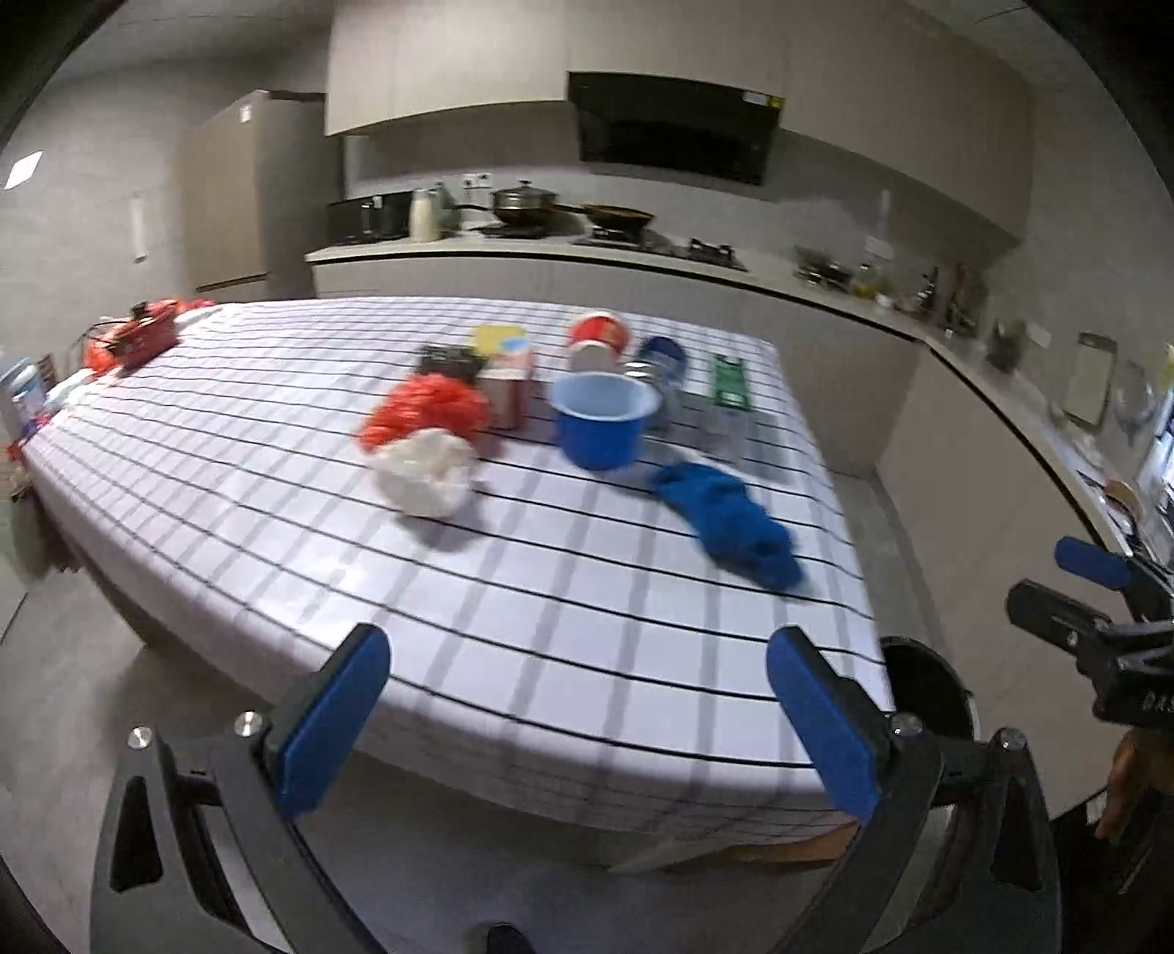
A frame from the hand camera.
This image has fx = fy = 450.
For this image, determine the depth of the black bucket at [927, 687]. I need it in centimeters. 43.7
For this image, determine the depth of the red bag at [422, 402]. I need it in centimeters. 33.0
What would you say the width of the blue cloth at [739, 534] is, in centimeters? 4.4
